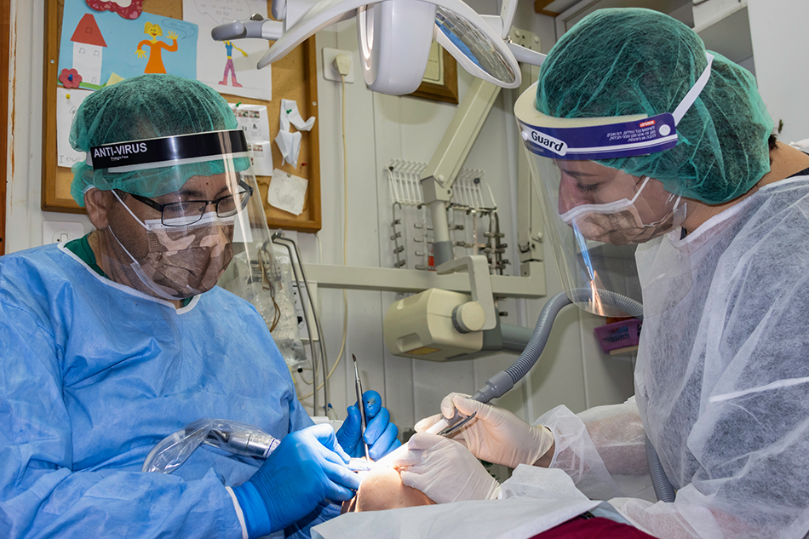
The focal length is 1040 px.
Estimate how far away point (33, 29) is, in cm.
171.2
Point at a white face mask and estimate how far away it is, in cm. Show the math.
Location: (182, 255)
Edge pixels: (129, 264), (231, 245)
Size in pixels = √((231 − 129)² + (264 − 245)²) = 104 px
Actual size ≈ 11.8 cm
Depth = focal length × actual size / size in pixels = 1040 × 11.8 / 104 = 118.0 cm
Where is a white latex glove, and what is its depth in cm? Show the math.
Location: (493, 432)
Edge pixels: (427, 417), (546, 451)
Size in pixels = √((546 − 427)² + (451 − 417)²) = 124 px
Actual size ≈ 15.9 cm
Depth = focal length × actual size / size in pixels = 1040 × 15.9 / 124 = 133.4 cm
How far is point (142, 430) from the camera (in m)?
1.144
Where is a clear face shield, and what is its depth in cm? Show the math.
Location: (599, 192)
Edge pixels: (593, 312), (601, 118)
Size in pixels = √((601 − 593)² + (312 − 118)²) = 194 px
Actual size ≈ 21.3 cm
Depth = focal length × actual size / size in pixels = 1040 × 21.3 / 194 = 114.2 cm
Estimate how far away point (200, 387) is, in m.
1.220
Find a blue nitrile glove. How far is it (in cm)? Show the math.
Location: (295, 480)
Edge pixels: (244, 519), (340, 447)
Size in pixels = √((340 − 244)² + (519 − 447)²) = 120 px
Actual size ≈ 13.2 cm
Depth = focal length × actual size / size in pixels = 1040 × 13.2 / 120 = 114.4 cm
